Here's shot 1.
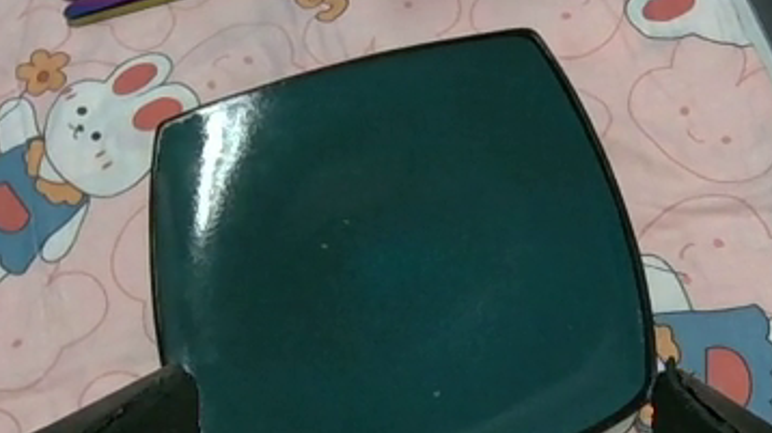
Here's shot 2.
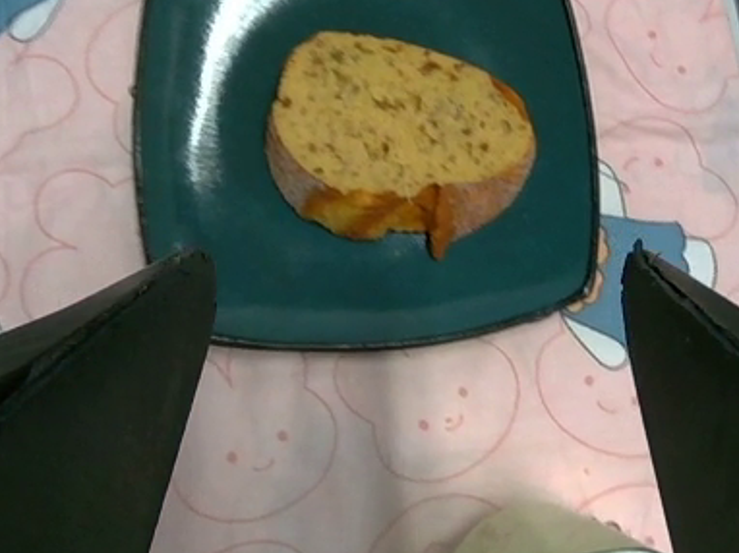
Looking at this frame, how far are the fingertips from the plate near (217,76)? about 18.9 cm
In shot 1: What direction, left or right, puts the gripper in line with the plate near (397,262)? left
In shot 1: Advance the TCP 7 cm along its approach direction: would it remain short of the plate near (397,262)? yes
